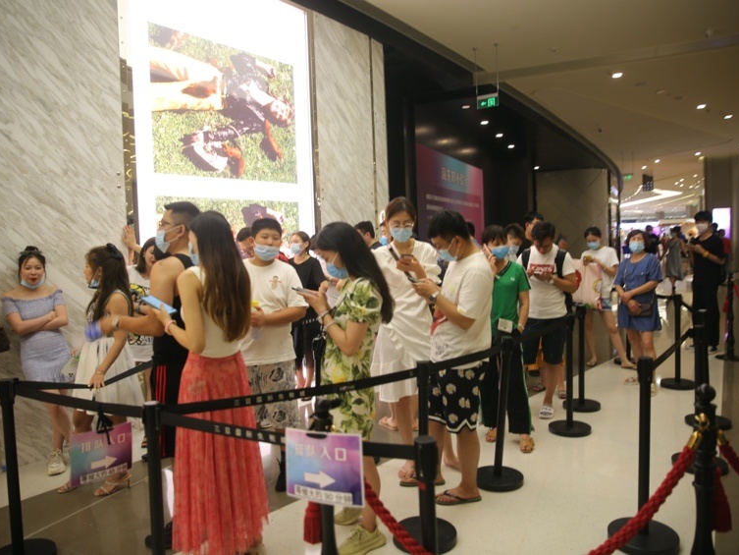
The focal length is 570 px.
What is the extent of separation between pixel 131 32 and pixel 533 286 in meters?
3.97

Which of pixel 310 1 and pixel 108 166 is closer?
pixel 108 166

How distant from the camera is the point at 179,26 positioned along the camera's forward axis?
5.12 meters

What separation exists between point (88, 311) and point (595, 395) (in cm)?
441

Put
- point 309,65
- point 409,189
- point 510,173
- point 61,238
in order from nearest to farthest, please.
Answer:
1. point 61,238
2. point 309,65
3. point 409,189
4. point 510,173

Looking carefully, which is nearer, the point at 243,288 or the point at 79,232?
the point at 243,288

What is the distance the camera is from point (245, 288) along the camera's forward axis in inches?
96.3

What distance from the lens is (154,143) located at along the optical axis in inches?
193

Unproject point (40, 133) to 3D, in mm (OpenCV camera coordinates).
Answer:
(-2410, -1057, 4163)

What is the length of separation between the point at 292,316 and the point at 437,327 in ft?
2.76

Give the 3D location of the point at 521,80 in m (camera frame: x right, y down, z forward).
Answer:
(2.72, -3.53, 10.24)

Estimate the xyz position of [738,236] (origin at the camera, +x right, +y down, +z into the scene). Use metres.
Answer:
(13.09, -1.46, 20.33)

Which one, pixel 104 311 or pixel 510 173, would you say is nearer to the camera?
pixel 104 311

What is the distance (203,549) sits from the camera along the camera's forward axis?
7.87ft

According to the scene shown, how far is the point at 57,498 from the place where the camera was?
348 cm

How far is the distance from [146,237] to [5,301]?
4.01ft

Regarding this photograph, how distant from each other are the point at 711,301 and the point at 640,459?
18.0ft

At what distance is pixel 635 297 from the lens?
5.51 meters

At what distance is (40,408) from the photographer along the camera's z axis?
4.17 meters

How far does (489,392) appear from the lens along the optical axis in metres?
3.57

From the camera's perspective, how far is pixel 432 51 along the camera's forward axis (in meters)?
8.55

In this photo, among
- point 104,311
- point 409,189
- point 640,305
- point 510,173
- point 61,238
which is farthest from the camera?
point 510,173

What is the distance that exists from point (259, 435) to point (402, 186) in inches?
280
